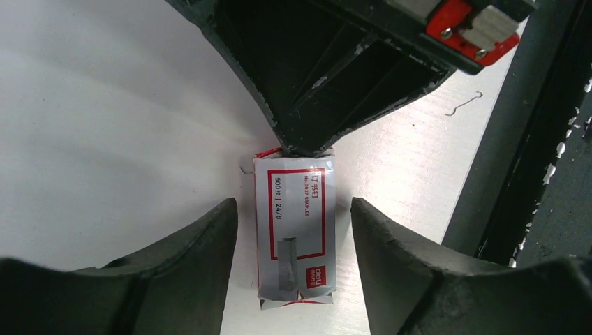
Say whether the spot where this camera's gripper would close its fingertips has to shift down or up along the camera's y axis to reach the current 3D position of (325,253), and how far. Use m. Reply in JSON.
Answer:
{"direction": "down", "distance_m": 0.022}

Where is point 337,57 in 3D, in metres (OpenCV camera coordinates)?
(0.011, -0.032, 0.086)

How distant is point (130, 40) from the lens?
140 millimetres

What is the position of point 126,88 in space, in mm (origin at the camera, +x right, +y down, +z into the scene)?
(-82, -39, 142)

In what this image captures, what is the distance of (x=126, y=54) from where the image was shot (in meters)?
0.140

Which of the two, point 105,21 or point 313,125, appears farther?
point 105,21

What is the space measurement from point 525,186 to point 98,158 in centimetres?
22.1

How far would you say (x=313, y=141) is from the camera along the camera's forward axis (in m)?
0.120

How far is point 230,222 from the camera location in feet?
0.424

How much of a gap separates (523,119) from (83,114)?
222mm

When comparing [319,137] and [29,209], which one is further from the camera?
[29,209]

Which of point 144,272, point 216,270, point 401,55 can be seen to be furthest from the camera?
point 216,270

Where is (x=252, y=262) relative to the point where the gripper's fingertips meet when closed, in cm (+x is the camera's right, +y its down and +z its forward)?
(-2.2, 3.1, 0.7)

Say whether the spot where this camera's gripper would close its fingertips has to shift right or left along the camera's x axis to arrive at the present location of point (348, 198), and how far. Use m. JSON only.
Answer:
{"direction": "right", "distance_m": 0.028}

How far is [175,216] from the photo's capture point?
15.1 centimetres

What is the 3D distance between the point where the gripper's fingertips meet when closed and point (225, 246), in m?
0.041

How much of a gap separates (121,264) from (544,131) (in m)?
0.198

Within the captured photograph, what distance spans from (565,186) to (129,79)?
22.9 cm

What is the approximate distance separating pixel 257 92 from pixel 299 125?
0.022 metres

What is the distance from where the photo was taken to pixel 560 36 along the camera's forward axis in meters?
0.153

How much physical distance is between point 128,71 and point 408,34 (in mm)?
132

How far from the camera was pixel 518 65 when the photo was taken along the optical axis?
0.503 ft

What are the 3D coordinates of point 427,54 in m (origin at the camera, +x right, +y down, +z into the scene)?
(0.028, -0.025, 0.064)

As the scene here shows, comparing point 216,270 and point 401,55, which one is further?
point 216,270

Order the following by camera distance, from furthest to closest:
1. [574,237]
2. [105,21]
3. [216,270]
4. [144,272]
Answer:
[574,237]
[105,21]
[216,270]
[144,272]

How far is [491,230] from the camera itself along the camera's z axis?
163 millimetres

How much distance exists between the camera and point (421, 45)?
0.202 ft
